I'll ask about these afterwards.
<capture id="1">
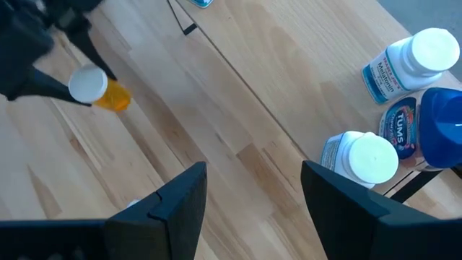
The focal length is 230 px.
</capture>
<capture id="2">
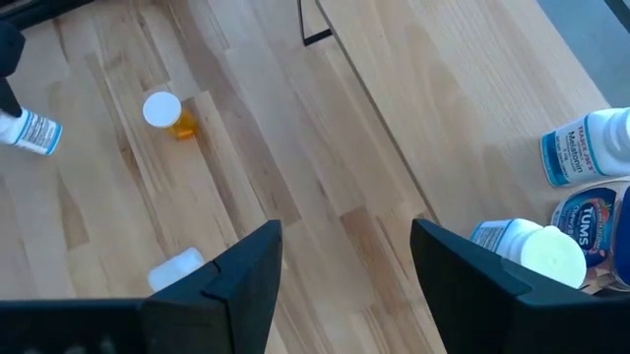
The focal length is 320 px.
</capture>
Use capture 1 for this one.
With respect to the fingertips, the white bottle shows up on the right side of the frame.
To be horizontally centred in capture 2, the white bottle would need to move left.
